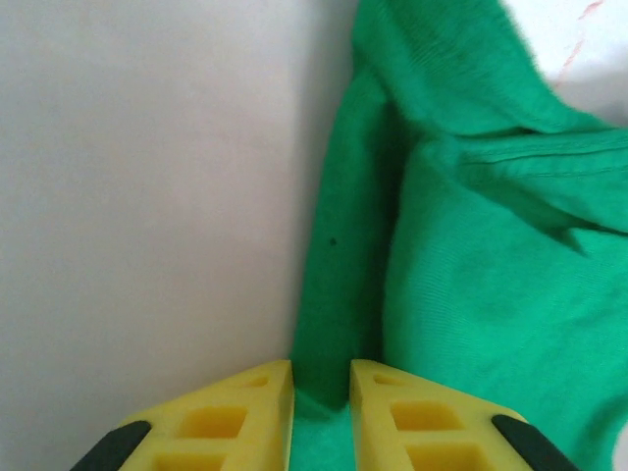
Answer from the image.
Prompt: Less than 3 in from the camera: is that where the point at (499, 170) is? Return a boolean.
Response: false

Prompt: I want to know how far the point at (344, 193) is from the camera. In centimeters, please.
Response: About 8.2 cm.

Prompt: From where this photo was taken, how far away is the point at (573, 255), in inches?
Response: 4.5 in from the camera.

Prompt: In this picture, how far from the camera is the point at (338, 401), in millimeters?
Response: About 91 mm.

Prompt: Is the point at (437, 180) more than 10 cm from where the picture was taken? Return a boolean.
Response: false

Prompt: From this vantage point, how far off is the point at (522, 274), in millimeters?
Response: Looks like 105 mm.

